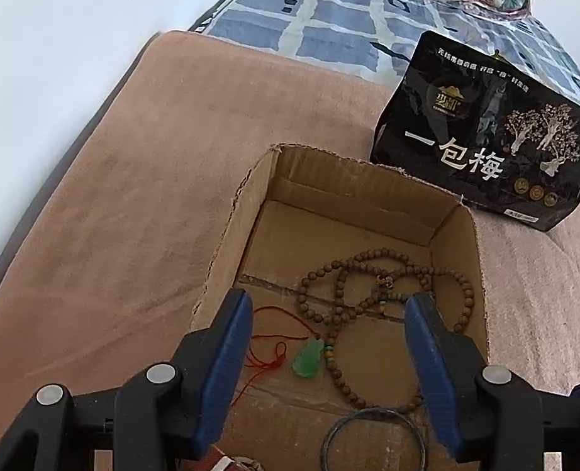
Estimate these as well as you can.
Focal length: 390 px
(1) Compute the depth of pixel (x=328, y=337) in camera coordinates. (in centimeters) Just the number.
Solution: 26.8
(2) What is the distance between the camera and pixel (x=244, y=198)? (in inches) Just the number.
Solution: 10.3
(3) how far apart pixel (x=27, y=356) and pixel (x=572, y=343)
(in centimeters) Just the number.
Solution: 46.4
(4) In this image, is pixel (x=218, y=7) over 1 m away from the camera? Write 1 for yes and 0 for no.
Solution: 0
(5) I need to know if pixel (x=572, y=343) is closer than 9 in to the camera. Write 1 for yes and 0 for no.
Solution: 0
